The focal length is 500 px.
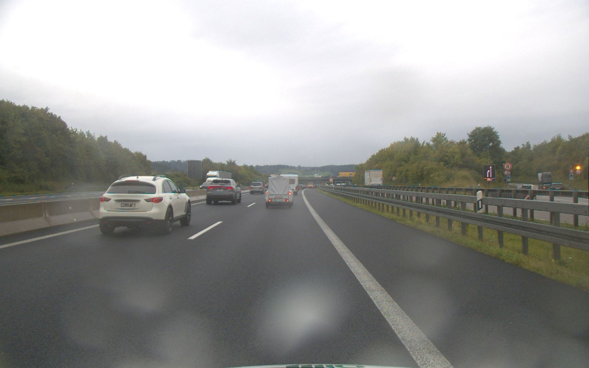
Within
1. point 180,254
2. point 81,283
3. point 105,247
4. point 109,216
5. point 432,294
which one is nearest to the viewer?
point 432,294

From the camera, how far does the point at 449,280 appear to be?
26.0 ft

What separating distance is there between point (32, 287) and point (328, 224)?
1249 cm

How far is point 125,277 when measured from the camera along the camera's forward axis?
7972 millimetres

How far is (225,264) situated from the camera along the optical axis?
928 cm

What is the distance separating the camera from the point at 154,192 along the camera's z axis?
13627 mm

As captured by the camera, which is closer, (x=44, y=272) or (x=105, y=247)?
(x=44, y=272)

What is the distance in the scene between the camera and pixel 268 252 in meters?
10.8

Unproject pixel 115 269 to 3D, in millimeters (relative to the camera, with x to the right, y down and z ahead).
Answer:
(-3168, 1460, 8544)

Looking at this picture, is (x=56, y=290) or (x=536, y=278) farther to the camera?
(x=536, y=278)

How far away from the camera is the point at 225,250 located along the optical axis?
11.3 metres

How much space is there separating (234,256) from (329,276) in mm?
2907

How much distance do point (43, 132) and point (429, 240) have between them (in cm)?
7714

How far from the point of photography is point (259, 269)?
8.75 m

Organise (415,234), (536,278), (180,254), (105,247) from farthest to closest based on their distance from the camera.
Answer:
(415,234) → (105,247) → (180,254) → (536,278)

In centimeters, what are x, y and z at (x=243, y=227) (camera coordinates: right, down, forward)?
(-188, 150, 1679)

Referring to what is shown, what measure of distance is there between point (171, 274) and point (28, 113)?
252ft

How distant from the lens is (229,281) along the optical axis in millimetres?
7691

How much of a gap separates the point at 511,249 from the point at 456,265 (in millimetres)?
3061

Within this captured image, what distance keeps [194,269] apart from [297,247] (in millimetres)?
3184

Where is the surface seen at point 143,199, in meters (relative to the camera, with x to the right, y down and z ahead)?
(-4.17, 0.47, 13.22)

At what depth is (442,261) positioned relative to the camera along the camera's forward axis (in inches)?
389

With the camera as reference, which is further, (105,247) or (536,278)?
(105,247)
